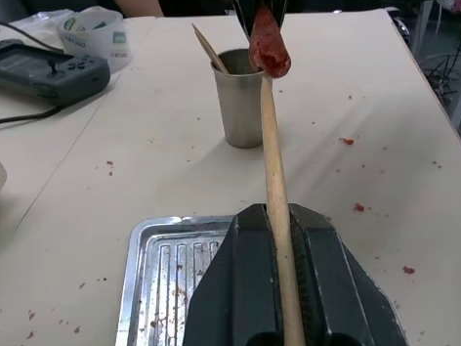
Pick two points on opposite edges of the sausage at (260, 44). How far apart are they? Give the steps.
Physical size ≈ 1.5 cm
Endpoints: (249, 49), (282, 37)
Size in the image = sqrt((282 - 249)^2 + (49 - 37)^2) = 35 px
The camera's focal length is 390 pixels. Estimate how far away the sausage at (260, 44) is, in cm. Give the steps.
Depth = focal length * physical size / size in the image = 390 * 1.5 / 35 = 16.7 cm
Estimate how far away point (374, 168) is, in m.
0.36
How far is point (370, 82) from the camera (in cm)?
48.7
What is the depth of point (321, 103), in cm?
45.2
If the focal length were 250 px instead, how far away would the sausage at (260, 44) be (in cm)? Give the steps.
Depth = focal length * physical size / size in the image = 250 * 1.5 / 35 = 10.7 cm
